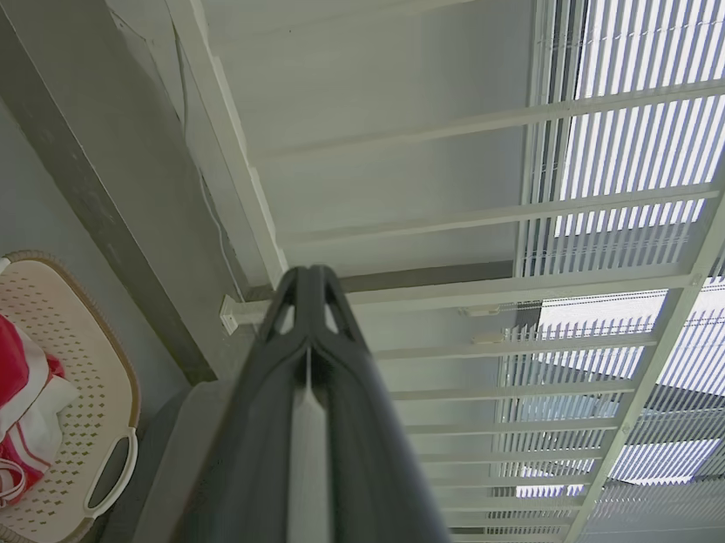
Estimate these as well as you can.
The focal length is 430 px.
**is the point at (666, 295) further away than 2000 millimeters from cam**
No

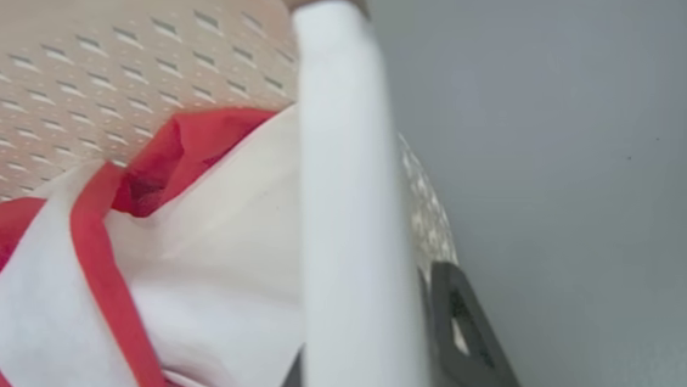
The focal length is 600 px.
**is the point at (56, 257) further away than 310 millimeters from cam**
No

